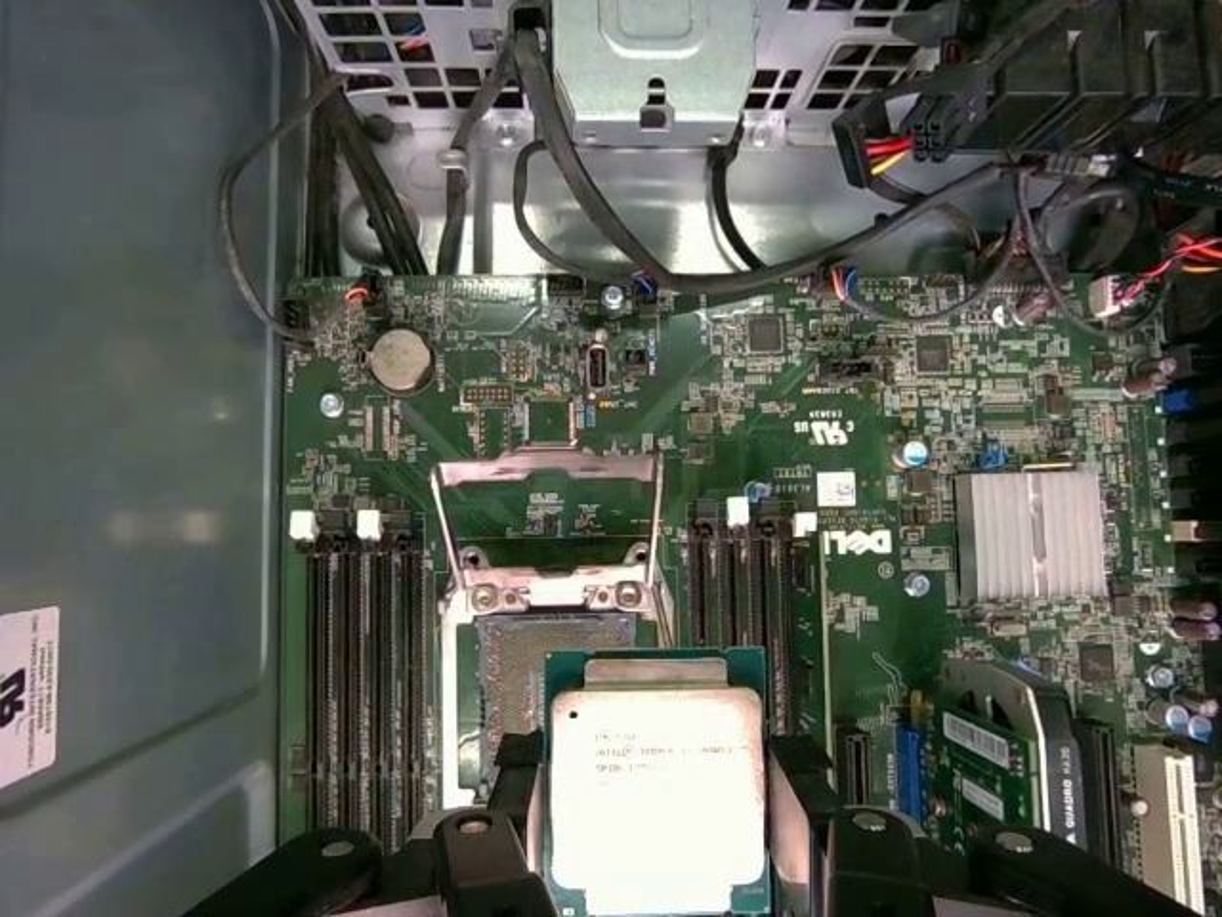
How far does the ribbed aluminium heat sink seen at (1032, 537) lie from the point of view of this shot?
Roughly 24.5 centimeters.
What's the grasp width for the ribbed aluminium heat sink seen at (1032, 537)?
Roughly 4.7 centimeters.
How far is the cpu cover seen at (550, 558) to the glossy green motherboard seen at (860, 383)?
~12.1 centimeters
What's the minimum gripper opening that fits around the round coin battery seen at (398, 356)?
roughly 2.1 centimeters
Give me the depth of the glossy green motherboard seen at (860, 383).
Its depth is about 25.9 centimeters.
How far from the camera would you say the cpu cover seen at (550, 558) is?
25.0 centimeters or so.
